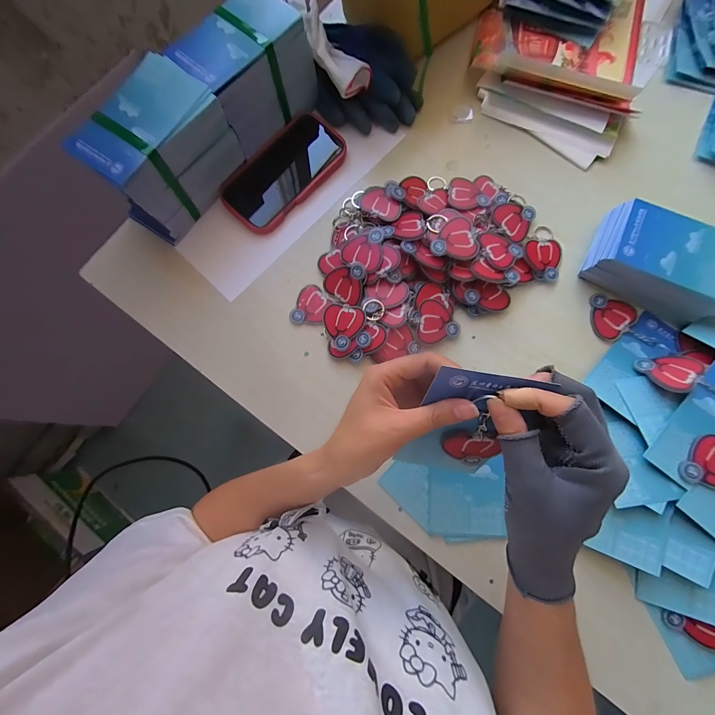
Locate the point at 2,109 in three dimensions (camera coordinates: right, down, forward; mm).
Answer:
(-641, -447, 581)

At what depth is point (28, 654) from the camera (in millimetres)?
162

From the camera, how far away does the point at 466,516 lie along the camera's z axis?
338 millimetres

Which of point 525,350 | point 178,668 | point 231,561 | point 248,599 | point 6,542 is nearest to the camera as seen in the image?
point 178,668

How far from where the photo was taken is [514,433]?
203mm

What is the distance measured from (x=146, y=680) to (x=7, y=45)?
99.2 centimetres

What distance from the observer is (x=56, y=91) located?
62.6 centimetres

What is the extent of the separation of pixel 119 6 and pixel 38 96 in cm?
25.4

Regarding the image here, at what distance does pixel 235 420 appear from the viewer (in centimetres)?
112.2

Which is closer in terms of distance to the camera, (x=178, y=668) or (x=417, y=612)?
(x=178, y=668)

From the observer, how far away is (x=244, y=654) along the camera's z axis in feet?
0.621

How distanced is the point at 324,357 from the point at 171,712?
0.288 meters

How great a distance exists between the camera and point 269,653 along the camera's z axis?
0.649 feet

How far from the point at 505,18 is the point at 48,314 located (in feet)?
3.984

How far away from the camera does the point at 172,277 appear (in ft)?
1.324

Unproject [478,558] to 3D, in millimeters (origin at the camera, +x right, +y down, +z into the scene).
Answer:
(126, 208, 333)

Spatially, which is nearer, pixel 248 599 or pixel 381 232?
pixel 248 599

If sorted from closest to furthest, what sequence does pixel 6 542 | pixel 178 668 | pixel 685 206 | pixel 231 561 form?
pixel 178 668
pixel 231 561
pixel 685 206
pixel 6 542

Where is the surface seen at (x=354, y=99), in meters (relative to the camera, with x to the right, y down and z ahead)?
(-0.004, -0.333, 0.416)

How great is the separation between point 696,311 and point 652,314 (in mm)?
38

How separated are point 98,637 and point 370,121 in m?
0.554

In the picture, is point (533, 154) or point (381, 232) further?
point (533, 154)

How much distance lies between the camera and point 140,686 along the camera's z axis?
0.163 metres
